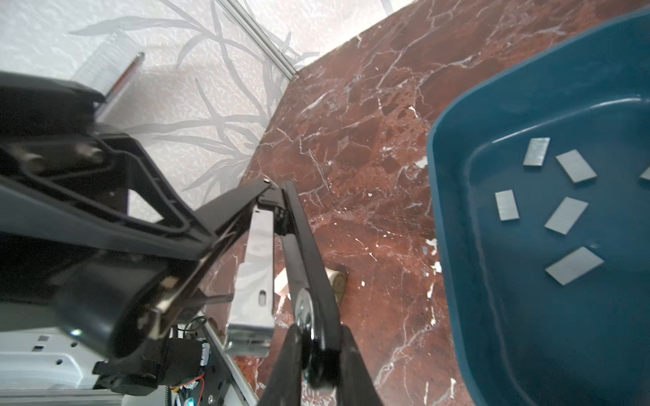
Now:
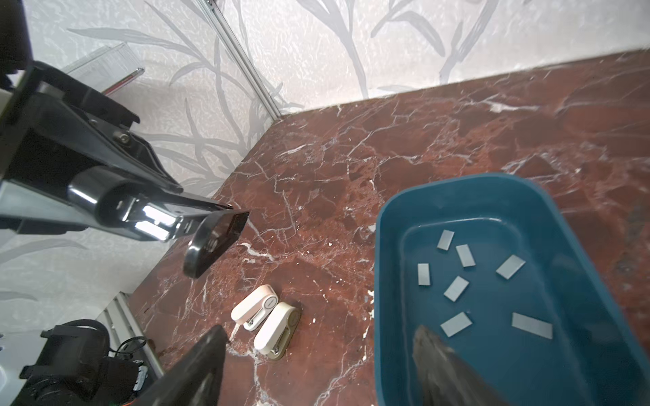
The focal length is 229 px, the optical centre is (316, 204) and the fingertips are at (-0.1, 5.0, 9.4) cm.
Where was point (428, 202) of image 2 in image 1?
[501, 106]
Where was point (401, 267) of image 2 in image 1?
[469, 203]
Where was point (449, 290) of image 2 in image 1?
[554, 219]
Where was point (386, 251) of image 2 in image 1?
[446, 187]
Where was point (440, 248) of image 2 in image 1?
[528, 165]
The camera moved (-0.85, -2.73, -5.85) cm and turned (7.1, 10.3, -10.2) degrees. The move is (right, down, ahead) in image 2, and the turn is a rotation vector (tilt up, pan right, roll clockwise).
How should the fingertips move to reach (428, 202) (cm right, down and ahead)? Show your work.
Match in image 1: (501, 106)
Lens distortion: small, but non-square pixels can throw off triangulation
Estimated depth ≈ 29.9 cm
Right of the camera = (x - centre x) × depth / focal length = (428 - 316) × 29.9 / 229 = 14.6 cm
Down from the camera = (y - centre y) × depth / focal length = (202 - 204) × 29.9 / 229 = -0.3 cm
From the fingertips = (right, down, depth) - fingertips = (14.6, -0.3, 29.9) - (-0.1, 5.0, 9.4) = (14.7, -5.3, 20.5) cm
Between the fingers? no
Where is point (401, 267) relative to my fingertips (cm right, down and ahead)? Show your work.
Match in image 1: (469, 203)
Lens distortion: small, but non-square pixels can throw off triangulation
Estimated depth ≈ 30.0 cm
Right of the camera ≈ 11.1 cm
Down from the camera ≈ 7.8 cm
From the fingertips = (right, down, depth) - fingertips = (11.1, 7.8, 30.0) - (-0.1, 5.0, 9.4) = (11.2, 2.8, 20.6) cm
Between the fingers? no
